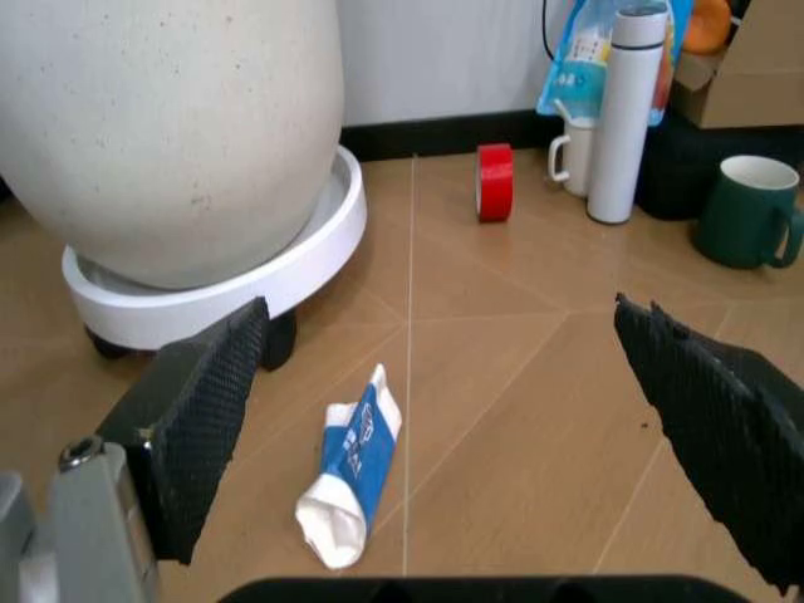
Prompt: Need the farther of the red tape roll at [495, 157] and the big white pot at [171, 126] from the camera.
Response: red tape roll

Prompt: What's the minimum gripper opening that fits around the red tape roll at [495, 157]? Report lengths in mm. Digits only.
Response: 53

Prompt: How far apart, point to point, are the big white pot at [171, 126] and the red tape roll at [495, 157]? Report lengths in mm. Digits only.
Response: 454

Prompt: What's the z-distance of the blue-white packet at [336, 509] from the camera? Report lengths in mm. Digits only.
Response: 326

